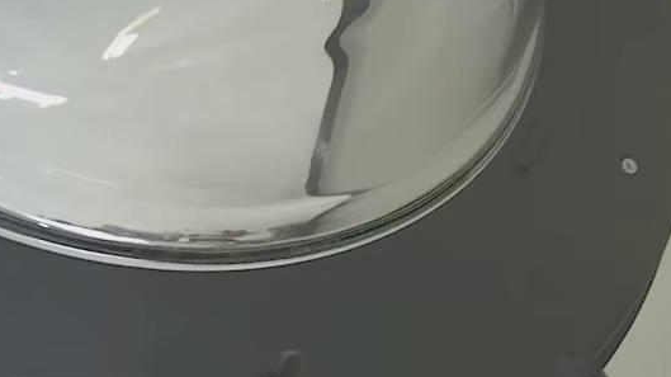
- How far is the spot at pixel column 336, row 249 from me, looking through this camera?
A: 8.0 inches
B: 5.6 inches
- A
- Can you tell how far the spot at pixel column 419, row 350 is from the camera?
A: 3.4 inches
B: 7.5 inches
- B
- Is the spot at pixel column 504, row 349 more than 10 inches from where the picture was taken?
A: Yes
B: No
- B
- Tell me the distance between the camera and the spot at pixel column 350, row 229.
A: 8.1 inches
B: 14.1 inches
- A
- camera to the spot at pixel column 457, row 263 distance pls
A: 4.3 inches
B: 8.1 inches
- B
